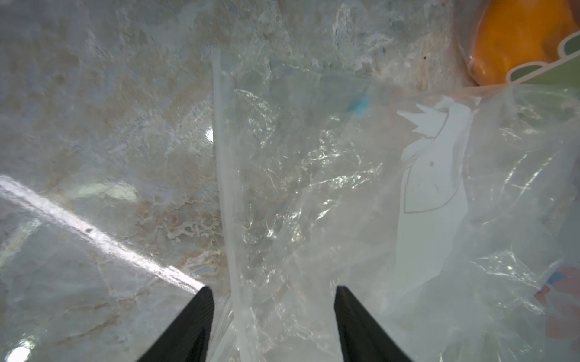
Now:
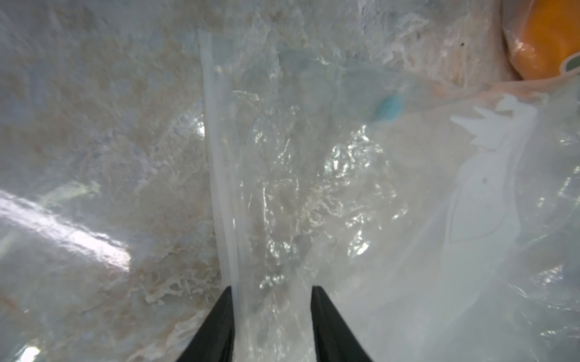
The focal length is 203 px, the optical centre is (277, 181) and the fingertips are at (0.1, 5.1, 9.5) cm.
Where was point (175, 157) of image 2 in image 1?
[193, 132]
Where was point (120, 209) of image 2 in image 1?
[154, 166]
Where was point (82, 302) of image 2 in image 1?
[125, 231]
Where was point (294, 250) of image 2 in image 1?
[278, 210]
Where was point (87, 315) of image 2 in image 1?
[127, 241]
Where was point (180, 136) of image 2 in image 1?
[197, 118]
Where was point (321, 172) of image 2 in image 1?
[302, 151]
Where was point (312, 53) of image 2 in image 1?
[295, 63]
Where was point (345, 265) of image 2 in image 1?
[317, 226]
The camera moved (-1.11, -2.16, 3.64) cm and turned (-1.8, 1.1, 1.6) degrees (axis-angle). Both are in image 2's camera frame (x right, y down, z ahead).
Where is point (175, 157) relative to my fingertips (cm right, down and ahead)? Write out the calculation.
Match in image 1: (193, 132)
Lens distortion: small, but non-square pixels can throw off triangulation
Depth by eye ≈ 9.3 cm
Right of the camera = (x − centre x) × depth / focal length = (175 − 277) × 9.3 / 203 = -4.7 cm
Down from the camera = (y − centre y) × depth / focal length = (157 − 181) × 9.3 / 203 = -1.1 cm
Offset = (right, down, depth) − fingertips = (-4.7, -1.1, 9.3) − (0.1, 5.1, 9.5) = (-4.8, -6.2, -0.2) cm
Is that point where the fingertips would close? no
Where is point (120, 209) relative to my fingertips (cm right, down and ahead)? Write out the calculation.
Match in image 1: (154, 166)
Lens distortion: small
With the camera's turn undone = (154, 166) rotated by (1.8, -1.1, -1.6) degrees = (148, 163)
Shift in y = 163 − 209 = -46 px
Pixels from centre = 163 − 181 = -18 px
Depth = (focal length × move down − pixels from centre × move ahead) / shift = (203 × (-2.16) − (-18) × 3.64) / (-46) = (-438.48 − (-65.52)) / (-46) = -372.96 / (-46) = 8.1 cm
Right of the camera = (x − centre x) × depth / focal length = (120 − 277) × 8.1 / 203 = -6.3 cm
Down from the camera = (y − centre y) × depth / focal length = (209 − 181) × 8.1 / 203 = 1.1 cm
Offset = (right, down, depth) − fingertips = (-6.3, 1.1, 8.1) − (0.1, 5.1, 9.5) = (-6.4, -4.0, -1.4) cm
Is that point where the fingertips would close? no
